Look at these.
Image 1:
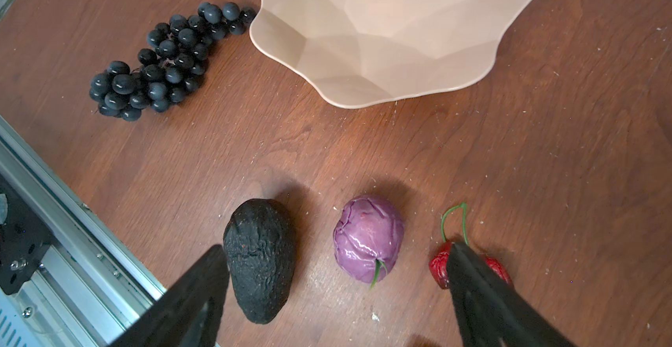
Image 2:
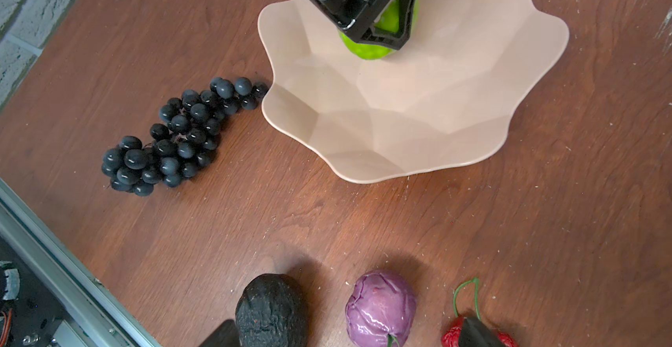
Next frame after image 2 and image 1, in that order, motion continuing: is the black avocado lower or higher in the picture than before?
Higher.
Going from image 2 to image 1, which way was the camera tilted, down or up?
Down.
